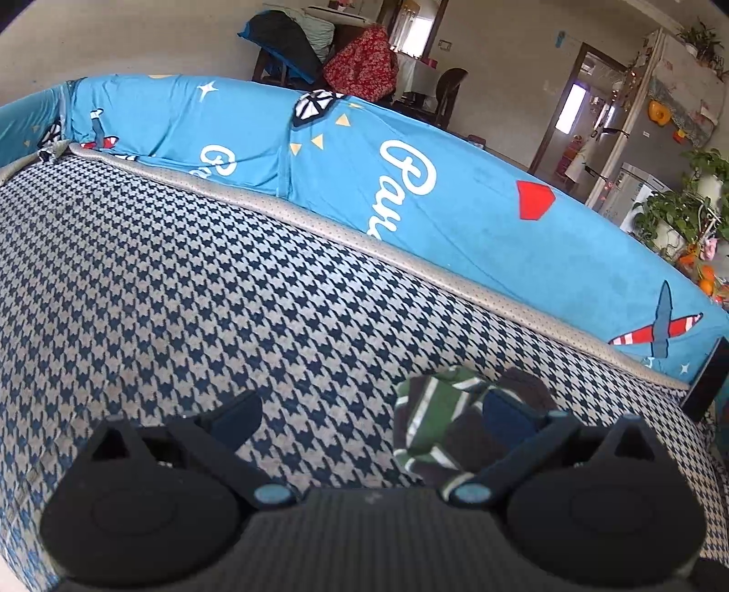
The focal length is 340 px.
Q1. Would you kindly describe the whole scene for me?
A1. A gripper is held over a wide sofa or bed with a dark blue and grey houndstooth cover, on which a crumpled striped cloth is lying. Behind it runs a bright blue cover printed with aeroplanes, triangles and white lettering. The room beyond has clothes draped over furniture, a doorway and some green plants on the right.

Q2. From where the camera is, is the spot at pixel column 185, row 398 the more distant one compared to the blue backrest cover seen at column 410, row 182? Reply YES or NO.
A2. NO.

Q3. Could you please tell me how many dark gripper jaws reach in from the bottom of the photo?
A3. There are two dark gripper jaws.

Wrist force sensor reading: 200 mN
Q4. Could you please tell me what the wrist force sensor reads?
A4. 200 mN

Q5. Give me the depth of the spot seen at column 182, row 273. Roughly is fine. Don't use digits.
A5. Thirty-three centimetres.

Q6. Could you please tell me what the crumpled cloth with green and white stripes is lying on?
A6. The houndstooth-patterned seat cover

